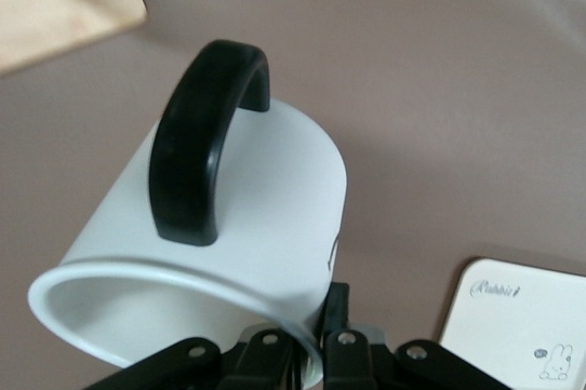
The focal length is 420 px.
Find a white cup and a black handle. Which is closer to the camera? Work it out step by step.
White cup: pixel (131, 291), depth ≈ 16.1 cm
Black handle: pixel (227, 77), depth ≈ 11.0 cm
Compare the depths: 11.0 < 16.1
Closer to the camera: black handle
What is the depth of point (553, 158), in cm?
60.6
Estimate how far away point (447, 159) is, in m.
0.55
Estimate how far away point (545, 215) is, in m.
0.62
